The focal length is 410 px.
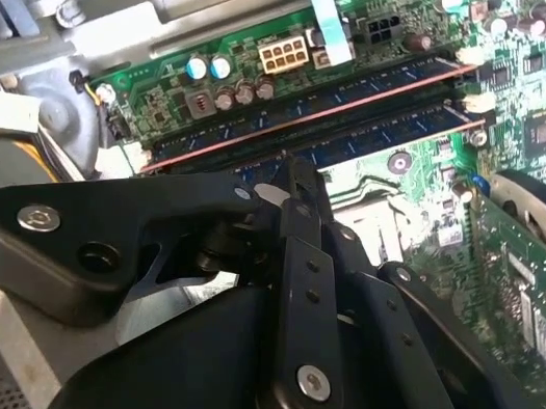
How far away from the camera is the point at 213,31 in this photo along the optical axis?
179 mm

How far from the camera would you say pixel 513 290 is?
18.7 centimetres

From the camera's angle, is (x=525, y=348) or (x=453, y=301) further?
(x=453, y=301)

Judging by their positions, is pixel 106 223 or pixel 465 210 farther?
pixel 465 210

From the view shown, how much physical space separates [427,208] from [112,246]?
178 millimetres

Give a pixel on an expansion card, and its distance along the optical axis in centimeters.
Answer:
(521, 262), 17.0 centimeters

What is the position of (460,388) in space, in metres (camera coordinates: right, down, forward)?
(0.042, 0.042, 0.091)

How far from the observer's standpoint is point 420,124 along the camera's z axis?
0.169 metres

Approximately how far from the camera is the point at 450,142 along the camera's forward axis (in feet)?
0.645

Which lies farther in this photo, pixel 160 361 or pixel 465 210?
pixel 465 210

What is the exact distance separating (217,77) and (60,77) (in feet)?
0.246

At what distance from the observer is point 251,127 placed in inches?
6.50

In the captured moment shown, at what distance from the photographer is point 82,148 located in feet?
0.667

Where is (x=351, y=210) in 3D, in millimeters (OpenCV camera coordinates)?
(40, 3, 208)

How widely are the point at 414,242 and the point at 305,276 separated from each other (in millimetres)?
154

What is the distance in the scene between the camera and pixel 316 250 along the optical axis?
0.317 ft

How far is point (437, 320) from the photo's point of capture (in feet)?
0.329

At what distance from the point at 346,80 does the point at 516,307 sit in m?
0.133
